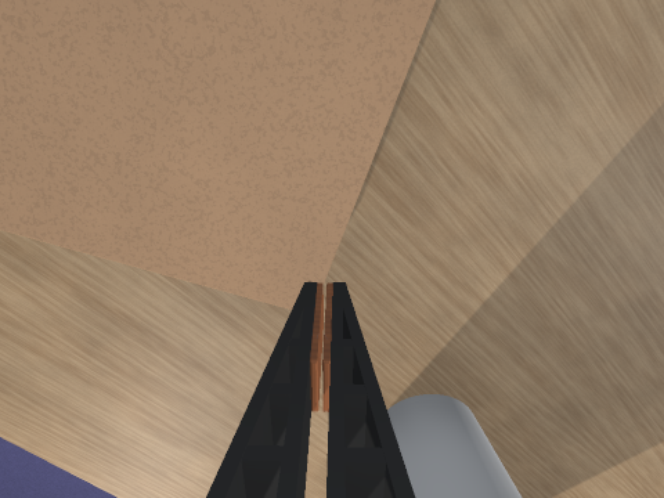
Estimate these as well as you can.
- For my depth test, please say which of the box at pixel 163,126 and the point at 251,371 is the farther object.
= point at 251,371
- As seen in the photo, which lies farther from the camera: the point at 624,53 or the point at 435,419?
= point at 435,419
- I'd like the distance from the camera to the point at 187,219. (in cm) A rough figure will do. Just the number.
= 16
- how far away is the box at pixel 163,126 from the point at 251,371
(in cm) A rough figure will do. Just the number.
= 14
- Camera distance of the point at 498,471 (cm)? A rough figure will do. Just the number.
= 20
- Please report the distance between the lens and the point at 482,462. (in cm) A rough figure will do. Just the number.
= 19
